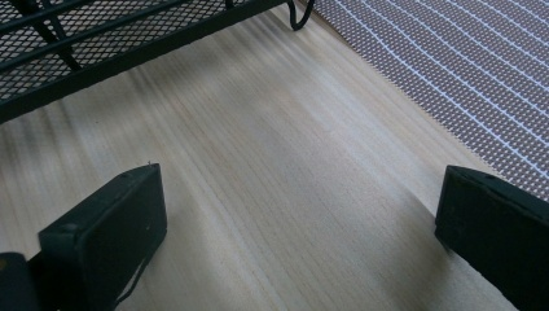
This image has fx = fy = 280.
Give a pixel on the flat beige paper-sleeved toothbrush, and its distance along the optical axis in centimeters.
No flat beige paper-sleeved toothbrush in view, so I can't say.
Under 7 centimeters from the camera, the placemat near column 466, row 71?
No
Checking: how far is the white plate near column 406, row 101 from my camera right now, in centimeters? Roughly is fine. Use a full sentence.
I can't find the white plate in this picture.
